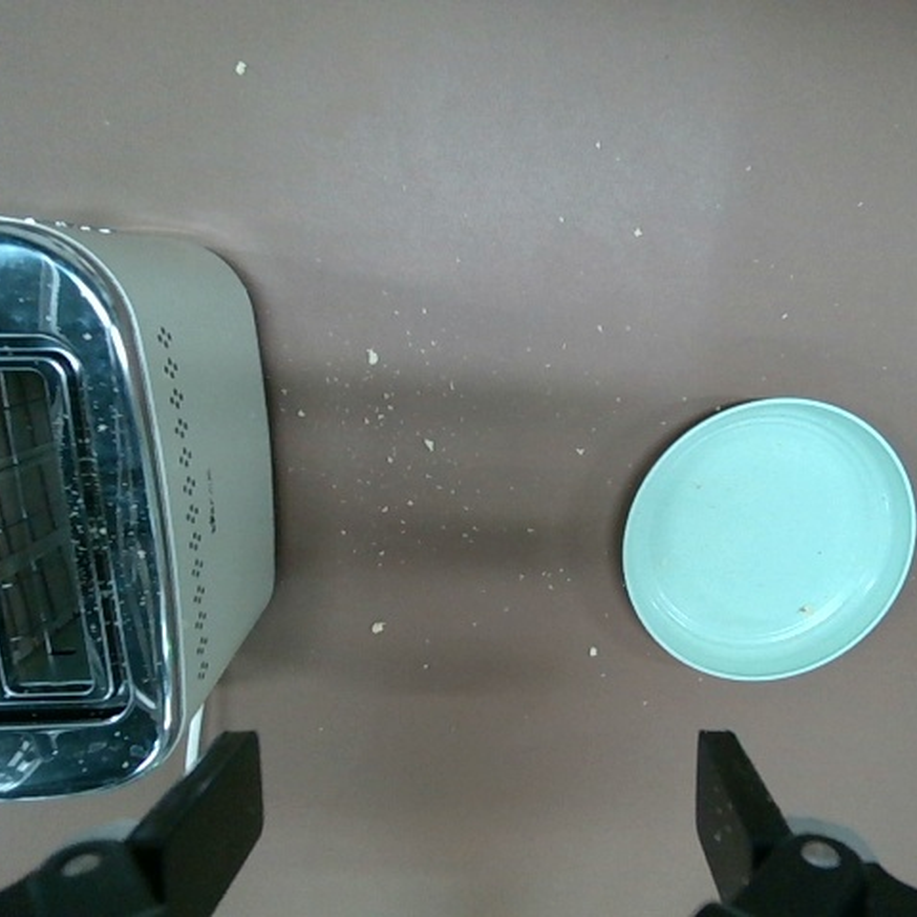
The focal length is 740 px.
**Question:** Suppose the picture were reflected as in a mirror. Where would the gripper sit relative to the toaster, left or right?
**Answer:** left

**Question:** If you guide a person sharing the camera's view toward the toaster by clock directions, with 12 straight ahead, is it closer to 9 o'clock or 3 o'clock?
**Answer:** 9 o'clock

